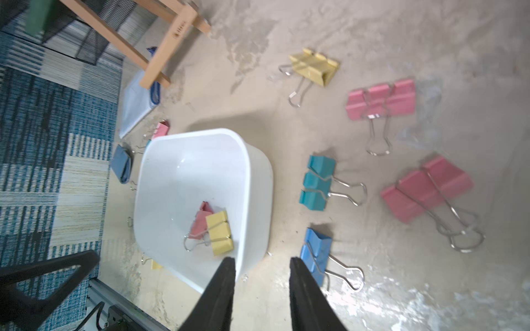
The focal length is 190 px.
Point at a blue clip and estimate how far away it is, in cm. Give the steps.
Position in the image: (317, 243)
Endpoints: (300, 254), (327, 260)
Span in pixels = √((327 - 300)² + (260 - 254)²) = 28 px
True span ≈ 2.7 cm
Depth = focal length · true span / span in pixels = 190 · 2.7 / 28 = 18.3 cm
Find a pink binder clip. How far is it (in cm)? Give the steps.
Position in the image: (385, 100)
Endpoints: (377, 85), (391, 149)
Span in pixels = √((391 - 377)² + (149 - 85)²) = 66 px
True span ≈ 5.8 cm
Depth = focal length · true span / span in pixels = 190 · 5.8 / 66 = 16.7 cm
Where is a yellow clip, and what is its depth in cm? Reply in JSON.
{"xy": [313, 66], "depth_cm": 20.2}
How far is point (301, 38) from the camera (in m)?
0.240
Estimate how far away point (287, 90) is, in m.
0.242
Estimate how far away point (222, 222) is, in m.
0.269
